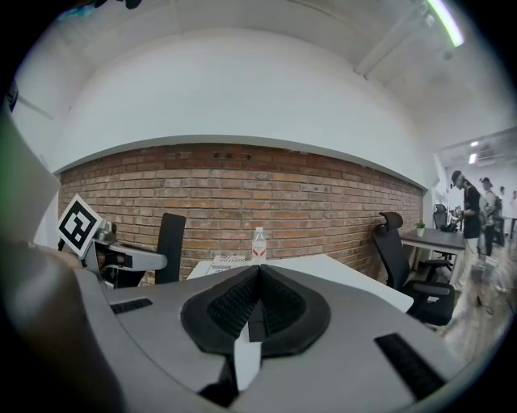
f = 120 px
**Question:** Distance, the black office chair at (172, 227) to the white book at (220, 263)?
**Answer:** I get 0.440m.

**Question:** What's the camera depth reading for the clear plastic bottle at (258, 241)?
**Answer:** 0.522m.

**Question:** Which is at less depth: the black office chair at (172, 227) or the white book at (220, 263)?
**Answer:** Pretty sure it's the black office chair.

